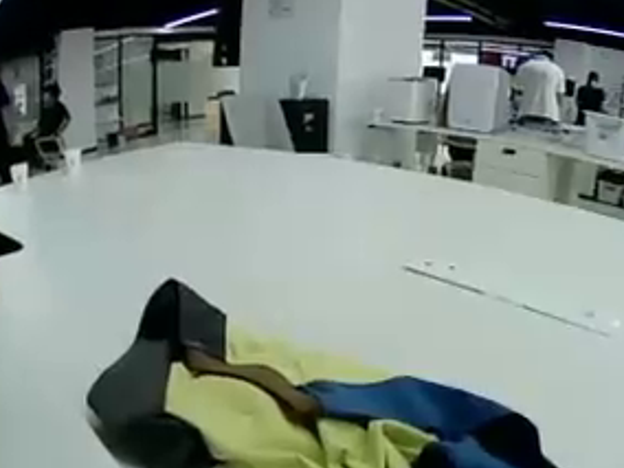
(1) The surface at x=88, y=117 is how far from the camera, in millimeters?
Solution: 6227 millimeters
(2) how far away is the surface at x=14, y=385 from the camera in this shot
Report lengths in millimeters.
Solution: 384 millimeters
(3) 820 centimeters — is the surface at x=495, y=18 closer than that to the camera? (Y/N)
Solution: Y
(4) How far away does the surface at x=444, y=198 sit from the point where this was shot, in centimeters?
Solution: 101.9 centimeters
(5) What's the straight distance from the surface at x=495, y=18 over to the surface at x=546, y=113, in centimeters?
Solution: 266.3 centimeters
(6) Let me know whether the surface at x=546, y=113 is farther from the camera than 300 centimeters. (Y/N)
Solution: Y
